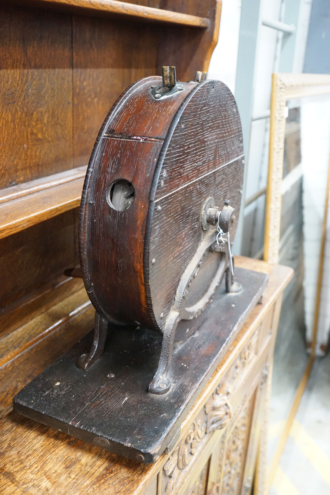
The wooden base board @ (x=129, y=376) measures 21 cm across.
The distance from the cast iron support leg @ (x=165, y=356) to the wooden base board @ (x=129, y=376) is 7 cm.
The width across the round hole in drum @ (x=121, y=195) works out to 5 cm.
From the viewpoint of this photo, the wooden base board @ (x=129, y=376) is 111 cm away.
